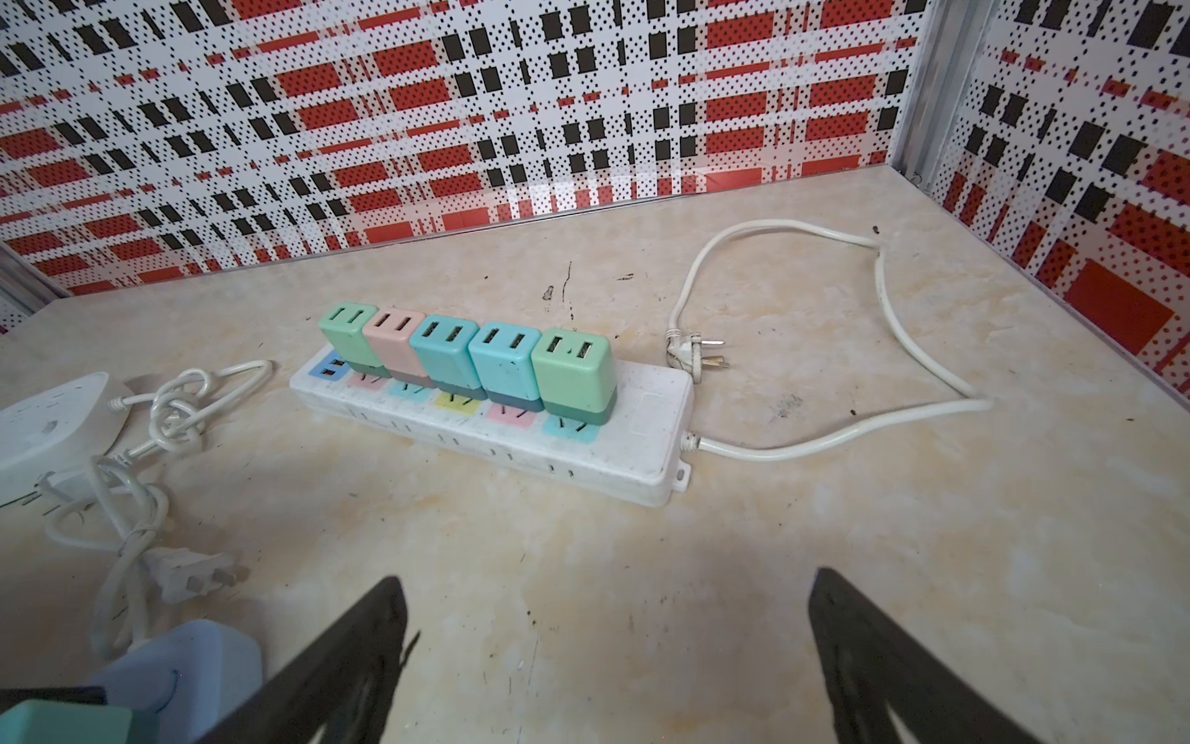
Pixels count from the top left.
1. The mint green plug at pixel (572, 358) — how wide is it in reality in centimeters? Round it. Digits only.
5
